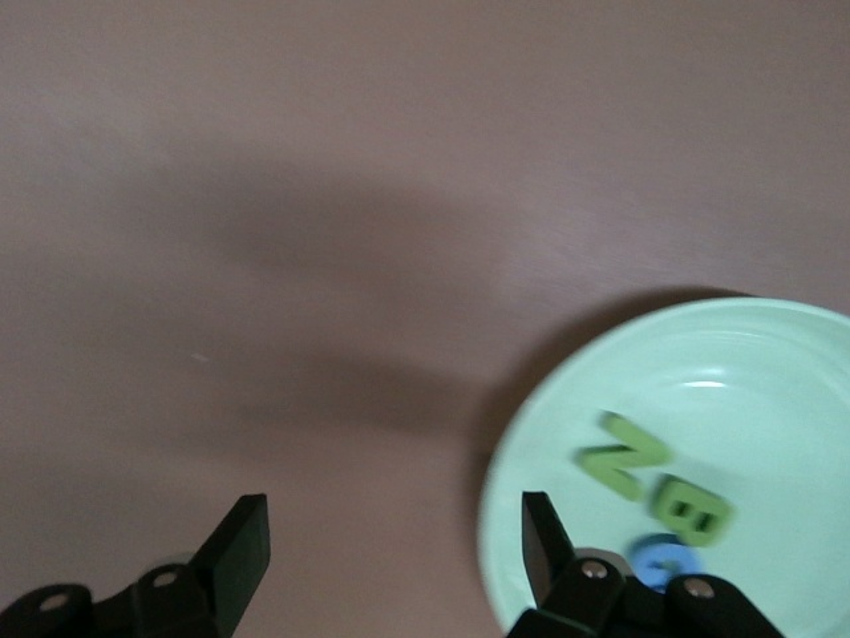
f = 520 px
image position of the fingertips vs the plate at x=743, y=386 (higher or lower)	lower
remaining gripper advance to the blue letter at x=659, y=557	0.058 meters
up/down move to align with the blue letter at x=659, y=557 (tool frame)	down: 0.054 meters
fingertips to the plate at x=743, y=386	right: 0.147 meters / up: 0.025 meters / forward: 0.058 meters
